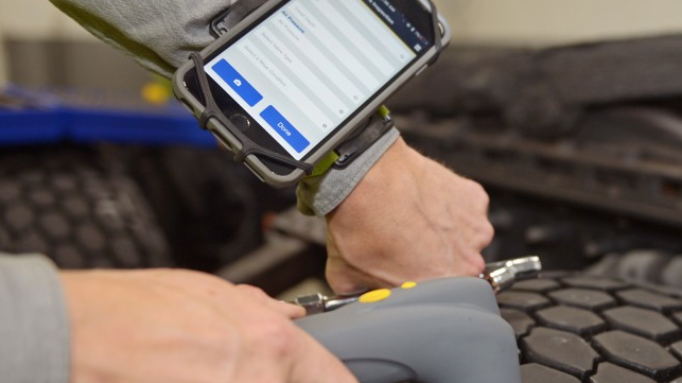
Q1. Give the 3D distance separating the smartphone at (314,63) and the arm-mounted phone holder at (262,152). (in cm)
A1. ~6.6 centimeters.

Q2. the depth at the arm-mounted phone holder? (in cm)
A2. ~53.8 centimeters.

